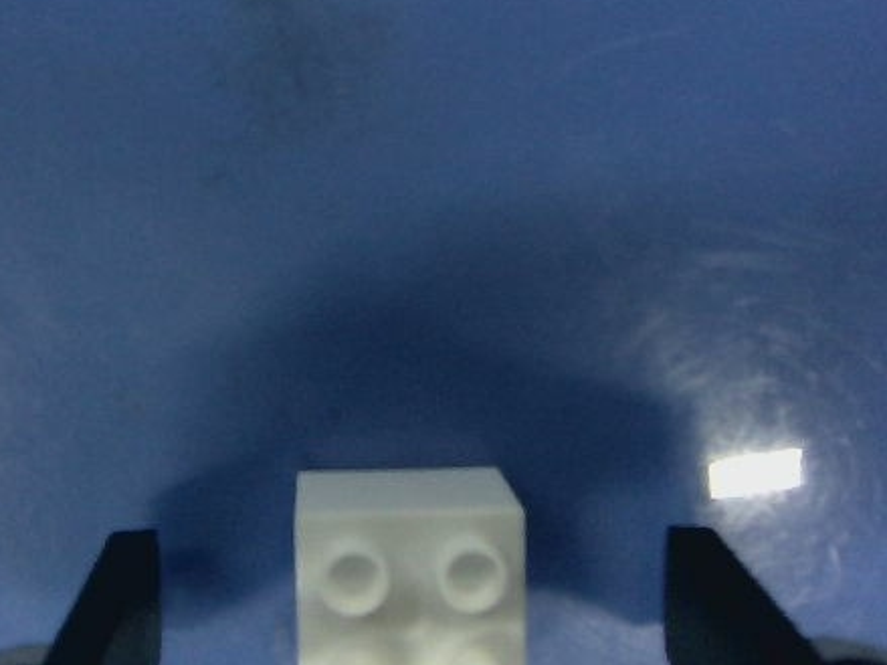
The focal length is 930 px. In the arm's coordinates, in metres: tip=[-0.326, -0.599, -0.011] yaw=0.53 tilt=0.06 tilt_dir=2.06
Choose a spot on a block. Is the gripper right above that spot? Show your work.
Block: pixel (409, 556)
Where the gripper would land: (417, 551)
Error right in the picture ≈ -0.003 m
Error up in the picture ≈ 0.012 m
Picture right, in the arm's axes = (cos(yaw), sin(yaw)) = (cos(0.53), sin(0.53)) = (0.863, 0.506)
Picture up, in the arm's axes = (-sin(yaw), cos(yaw)) = (-0.506, 0.863)
Move = error right × picture right + error up × picture up = -0.003 × (0.863, 0.506) + 0.012 × (-0.506, 0.863) = (-0.009, 0.009) m
Target = tip + move = (-0.326, -0.599) + (-0.009, 0.009) = (-0.335, -0.590) m
Length of the move = √((-0.009)² + 0.009²) = 0.013 m
Lined up (within 0.02 m)? 0.013 < 0.02, so yes
